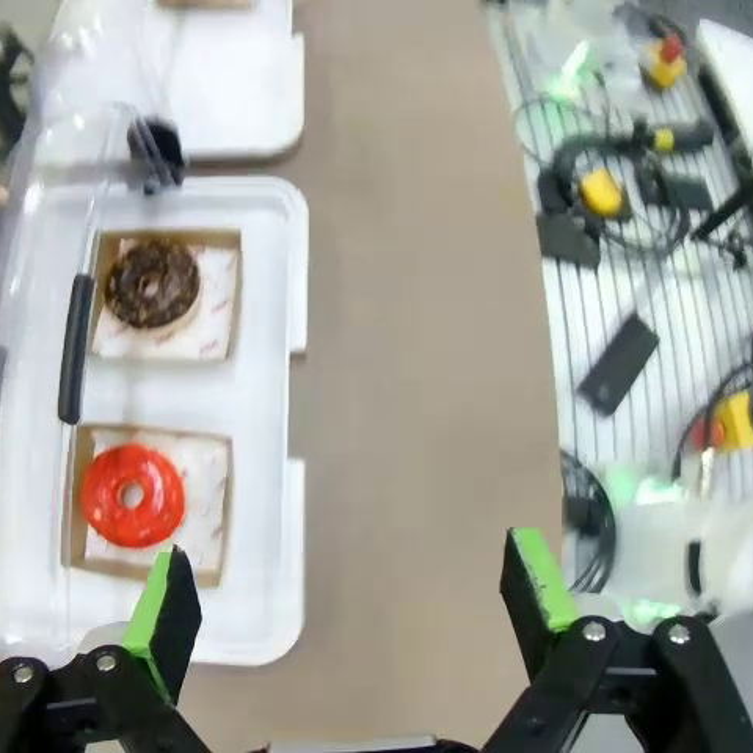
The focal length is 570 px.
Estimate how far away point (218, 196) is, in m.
0.541
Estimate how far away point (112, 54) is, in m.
0.415
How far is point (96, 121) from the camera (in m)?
0.574
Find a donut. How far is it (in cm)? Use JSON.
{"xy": [138, 526], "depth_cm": 45.6}
